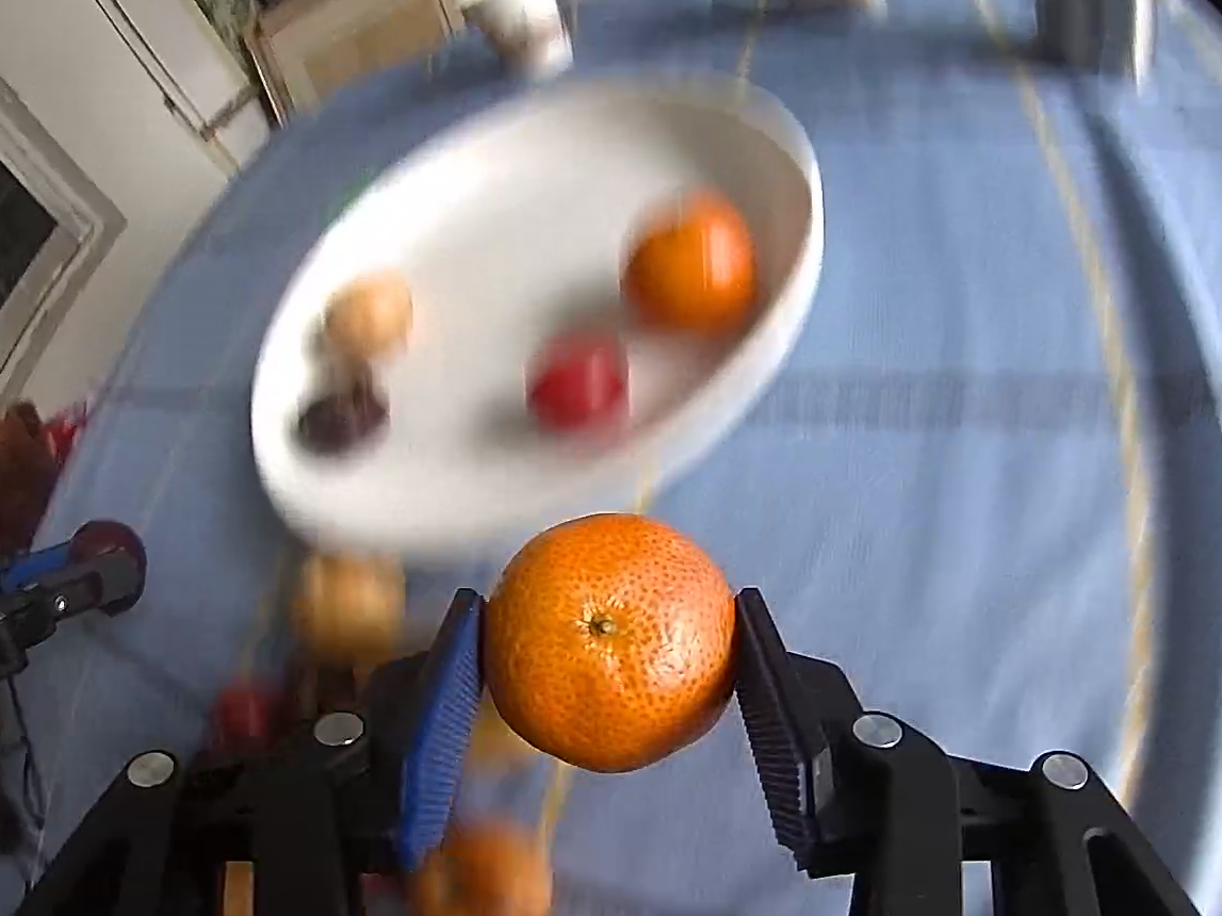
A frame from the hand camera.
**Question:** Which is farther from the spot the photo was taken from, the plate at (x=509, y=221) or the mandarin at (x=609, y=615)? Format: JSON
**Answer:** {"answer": "plate"}

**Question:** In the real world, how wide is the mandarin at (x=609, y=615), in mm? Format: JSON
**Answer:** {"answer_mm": 42}

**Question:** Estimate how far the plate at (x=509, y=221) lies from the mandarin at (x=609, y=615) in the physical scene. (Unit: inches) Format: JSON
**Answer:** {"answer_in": 10.2}

